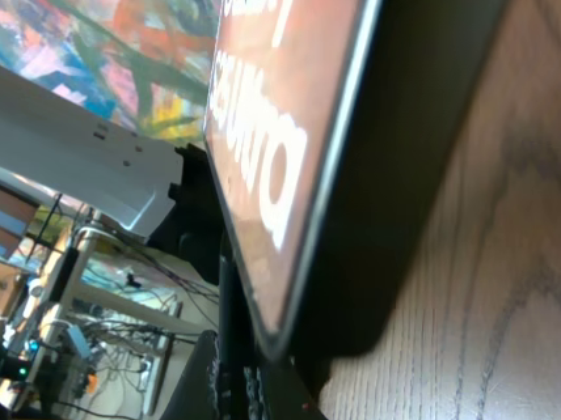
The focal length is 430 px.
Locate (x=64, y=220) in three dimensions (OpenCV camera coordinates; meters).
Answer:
(-0.913, 0.045, 1.699)

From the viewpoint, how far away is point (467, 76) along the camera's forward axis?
1.242 feet

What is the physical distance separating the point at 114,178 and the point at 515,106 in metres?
0.290

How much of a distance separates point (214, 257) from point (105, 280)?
2625mm

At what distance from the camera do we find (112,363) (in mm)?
2985

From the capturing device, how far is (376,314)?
1.130 ft

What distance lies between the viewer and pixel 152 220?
0.982 feet

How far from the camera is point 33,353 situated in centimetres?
120.5

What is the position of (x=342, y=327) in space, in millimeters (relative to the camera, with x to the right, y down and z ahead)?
(51, 99, 365)

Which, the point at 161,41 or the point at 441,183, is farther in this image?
the point at 161,41

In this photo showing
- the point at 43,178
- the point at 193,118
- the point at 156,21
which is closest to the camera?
the point at 43,178

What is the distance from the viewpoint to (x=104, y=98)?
118.4cm

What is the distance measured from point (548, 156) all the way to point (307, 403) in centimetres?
28.4

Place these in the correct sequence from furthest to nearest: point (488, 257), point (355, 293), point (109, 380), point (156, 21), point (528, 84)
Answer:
point (109, 380) → point (156, 21) → point (355, 293) → point (528, 84) → point (488, 257)

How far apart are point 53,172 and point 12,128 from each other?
0.121 ft

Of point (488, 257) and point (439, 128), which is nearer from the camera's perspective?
point (488, 257)

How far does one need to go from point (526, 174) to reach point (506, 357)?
11.8cm

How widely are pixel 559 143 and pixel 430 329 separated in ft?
0.472

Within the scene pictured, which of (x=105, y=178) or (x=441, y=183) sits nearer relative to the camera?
(x=105, y=178)

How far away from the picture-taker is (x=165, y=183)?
11.78 inches

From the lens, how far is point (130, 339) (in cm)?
234.3

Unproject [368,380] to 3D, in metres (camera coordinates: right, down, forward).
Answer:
(0.064, 0.125, 0.323)

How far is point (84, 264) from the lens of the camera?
1391 mm
